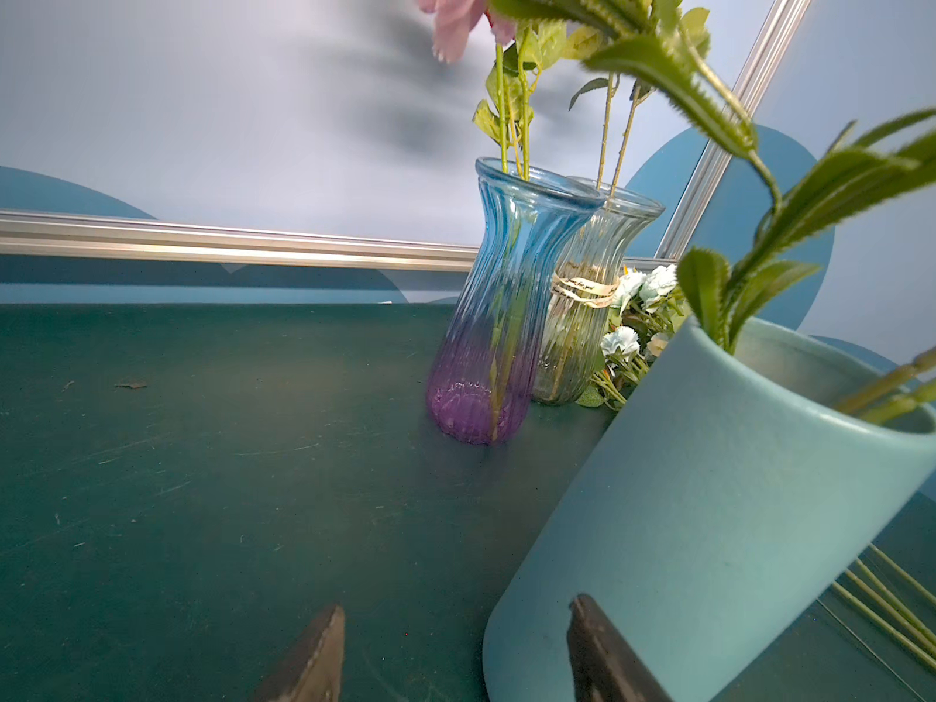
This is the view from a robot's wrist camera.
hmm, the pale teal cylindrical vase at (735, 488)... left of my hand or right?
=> I'm going with right.
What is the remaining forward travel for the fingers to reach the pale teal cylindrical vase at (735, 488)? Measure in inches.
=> Around 0.7 in to go.
